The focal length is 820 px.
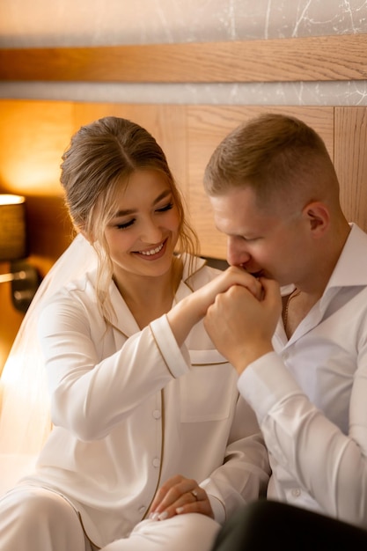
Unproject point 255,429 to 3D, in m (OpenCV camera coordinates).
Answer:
(0.16, 0.35, 1.86)

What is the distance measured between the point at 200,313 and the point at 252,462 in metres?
0.42

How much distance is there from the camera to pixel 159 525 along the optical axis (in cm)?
150

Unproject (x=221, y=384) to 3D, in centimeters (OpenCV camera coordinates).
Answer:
(9, 25, 186)

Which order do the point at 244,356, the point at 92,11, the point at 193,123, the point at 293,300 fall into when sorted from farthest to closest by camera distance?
the point at 92,11 → the point at 193,123 → the point at 293,300 → the point at 244,356

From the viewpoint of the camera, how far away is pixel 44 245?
315cm

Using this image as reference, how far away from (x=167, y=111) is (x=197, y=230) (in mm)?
380

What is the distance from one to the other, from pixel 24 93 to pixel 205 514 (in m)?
2.09

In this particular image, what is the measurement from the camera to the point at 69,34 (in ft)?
9.69

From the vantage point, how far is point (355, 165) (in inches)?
75.2

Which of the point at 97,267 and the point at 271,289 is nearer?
the point at 271,289

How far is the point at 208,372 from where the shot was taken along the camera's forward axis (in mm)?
1857

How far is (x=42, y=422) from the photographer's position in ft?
7.25

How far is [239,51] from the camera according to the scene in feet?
7.16

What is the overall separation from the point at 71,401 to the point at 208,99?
1.12 meters

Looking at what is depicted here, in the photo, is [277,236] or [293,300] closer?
[277,236]

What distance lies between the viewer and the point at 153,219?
180cm

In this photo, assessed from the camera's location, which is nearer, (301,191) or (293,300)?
(301,191)

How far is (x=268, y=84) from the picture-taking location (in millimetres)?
2158

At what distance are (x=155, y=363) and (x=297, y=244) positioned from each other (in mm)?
345

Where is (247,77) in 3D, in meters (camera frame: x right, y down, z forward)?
(0.17, -0.53, 2.18)

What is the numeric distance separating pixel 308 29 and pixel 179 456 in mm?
1088

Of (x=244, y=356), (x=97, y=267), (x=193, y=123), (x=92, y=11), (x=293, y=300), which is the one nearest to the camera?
(x=244, y=356)
